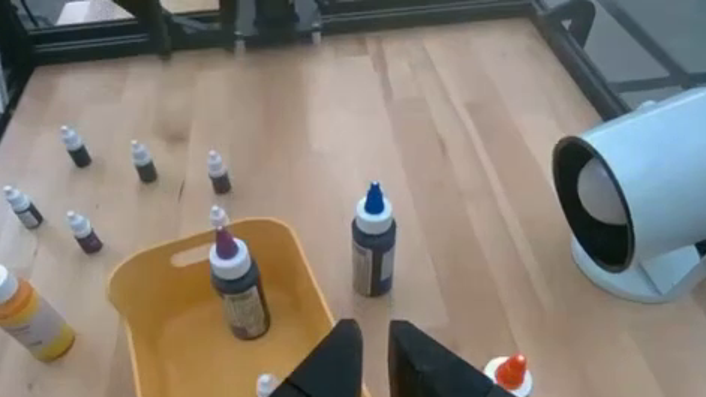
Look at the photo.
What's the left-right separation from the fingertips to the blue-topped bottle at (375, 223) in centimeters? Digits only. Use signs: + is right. 2.4
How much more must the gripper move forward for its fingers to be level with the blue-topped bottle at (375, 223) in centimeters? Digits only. 25.1
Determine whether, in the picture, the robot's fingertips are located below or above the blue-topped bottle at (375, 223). below
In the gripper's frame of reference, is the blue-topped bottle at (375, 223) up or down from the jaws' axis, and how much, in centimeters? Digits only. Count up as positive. -4.0
